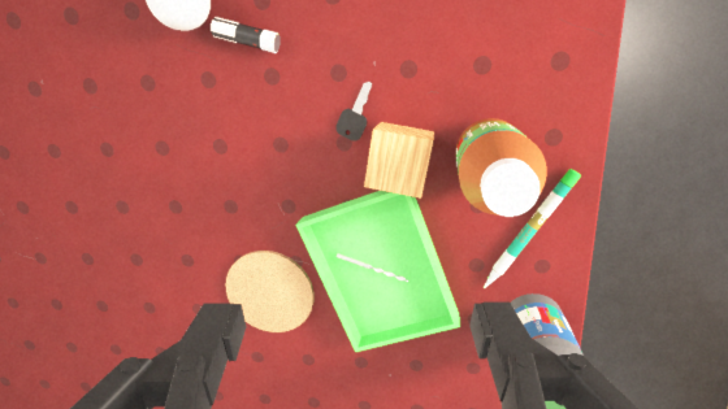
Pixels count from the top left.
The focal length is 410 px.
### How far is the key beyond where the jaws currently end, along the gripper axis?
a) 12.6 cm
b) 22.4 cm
b) 22.4 cm

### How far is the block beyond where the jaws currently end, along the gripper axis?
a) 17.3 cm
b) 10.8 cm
a) 17.3 cm

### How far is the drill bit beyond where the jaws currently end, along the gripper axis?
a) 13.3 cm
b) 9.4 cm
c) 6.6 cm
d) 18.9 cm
d) 18.9 cm

